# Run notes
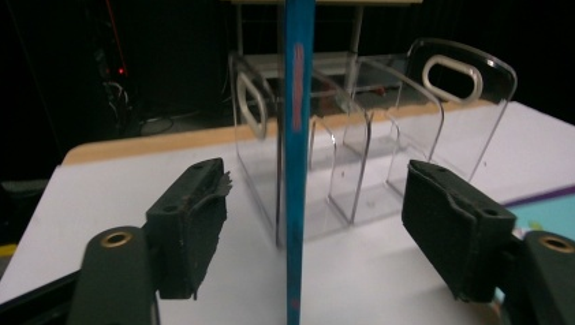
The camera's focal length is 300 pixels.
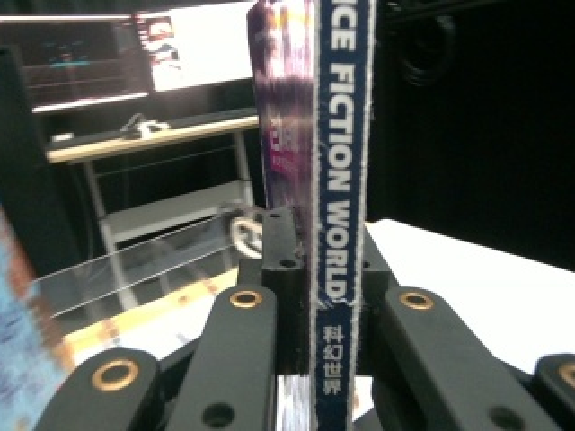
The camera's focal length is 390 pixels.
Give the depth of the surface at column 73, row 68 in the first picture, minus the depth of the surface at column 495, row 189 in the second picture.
-20.0 centimeters

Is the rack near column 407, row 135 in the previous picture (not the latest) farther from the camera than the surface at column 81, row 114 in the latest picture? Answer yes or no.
no

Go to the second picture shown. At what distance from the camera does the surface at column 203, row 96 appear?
approx. 200.0 centimeters

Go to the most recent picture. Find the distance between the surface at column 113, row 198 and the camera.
approx. 190.0 centimeters

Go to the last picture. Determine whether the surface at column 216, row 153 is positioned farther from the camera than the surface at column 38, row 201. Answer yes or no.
yes

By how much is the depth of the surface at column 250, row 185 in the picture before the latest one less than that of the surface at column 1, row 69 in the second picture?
95.7 centimeters

